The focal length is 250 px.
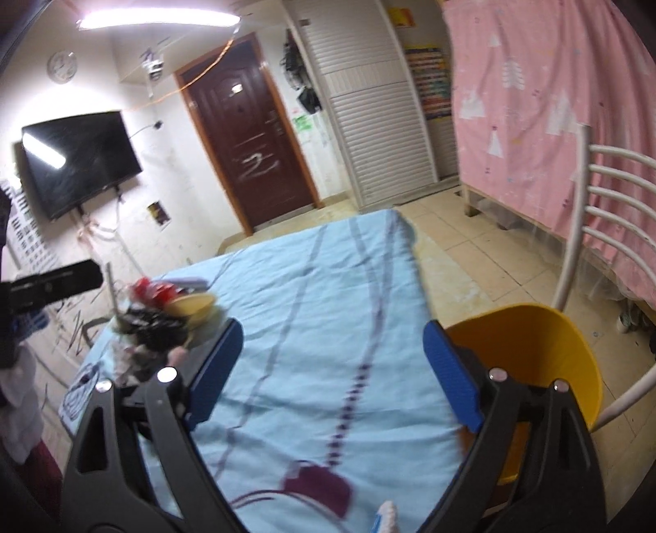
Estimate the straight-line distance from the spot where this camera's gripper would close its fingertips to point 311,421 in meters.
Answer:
0.07

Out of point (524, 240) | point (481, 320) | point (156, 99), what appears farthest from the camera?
point (156, 99)

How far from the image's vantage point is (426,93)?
65.98 inches

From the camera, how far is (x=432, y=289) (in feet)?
3.93

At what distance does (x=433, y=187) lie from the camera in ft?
6.72

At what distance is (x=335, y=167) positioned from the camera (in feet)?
8.09

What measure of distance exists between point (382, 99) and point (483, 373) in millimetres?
2049

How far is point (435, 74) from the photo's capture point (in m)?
1.59

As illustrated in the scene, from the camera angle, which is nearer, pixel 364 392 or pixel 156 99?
pixel 364 392

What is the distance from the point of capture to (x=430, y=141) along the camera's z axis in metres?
1.88

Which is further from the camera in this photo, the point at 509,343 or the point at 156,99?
the point at 156,99

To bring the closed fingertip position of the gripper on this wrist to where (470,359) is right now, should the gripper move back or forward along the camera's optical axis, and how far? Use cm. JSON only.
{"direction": "back", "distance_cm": 5.0}

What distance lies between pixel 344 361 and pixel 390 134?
6.530 ft

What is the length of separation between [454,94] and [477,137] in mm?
339

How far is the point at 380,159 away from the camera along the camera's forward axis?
189.5 centimetres

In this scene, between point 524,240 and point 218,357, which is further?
point 524,240

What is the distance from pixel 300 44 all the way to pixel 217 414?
6.787 feet

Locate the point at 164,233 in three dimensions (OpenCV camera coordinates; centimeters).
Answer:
(-129.0, -19.7, 163.2)

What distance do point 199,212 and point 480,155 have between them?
2.49m

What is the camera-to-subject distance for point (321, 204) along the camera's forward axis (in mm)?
2627

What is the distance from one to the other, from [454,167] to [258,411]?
2.42 meters

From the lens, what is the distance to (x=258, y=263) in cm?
34.3

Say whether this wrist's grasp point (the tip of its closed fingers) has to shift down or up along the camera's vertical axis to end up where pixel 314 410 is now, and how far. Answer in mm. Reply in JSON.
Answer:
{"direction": "down", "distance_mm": 63}

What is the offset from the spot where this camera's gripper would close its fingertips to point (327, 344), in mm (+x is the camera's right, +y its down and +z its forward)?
(-5, 31, 61)

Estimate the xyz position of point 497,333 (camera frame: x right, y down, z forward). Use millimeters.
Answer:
(229, 104, 283)

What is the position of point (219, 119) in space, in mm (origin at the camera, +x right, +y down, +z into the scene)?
(-1134, -1396, 2076)

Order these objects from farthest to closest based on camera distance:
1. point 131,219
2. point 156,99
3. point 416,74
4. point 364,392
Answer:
point 156,99 → point 416,74 → point 131,219 → point 364,392
